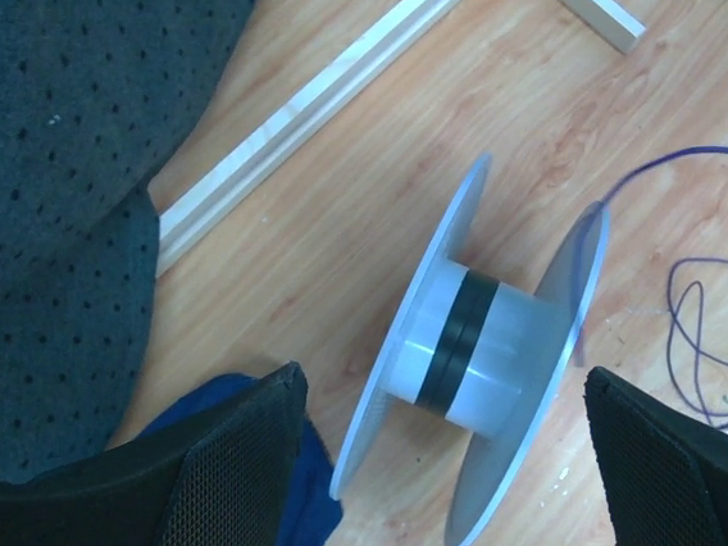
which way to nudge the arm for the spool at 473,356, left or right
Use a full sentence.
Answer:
The spool at 473,356 is positioned to the gripper's right.
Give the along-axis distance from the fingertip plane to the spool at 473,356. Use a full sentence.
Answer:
The fingertips would come level with the spool at 473,356 after a forward move of 7.0 centimeters.
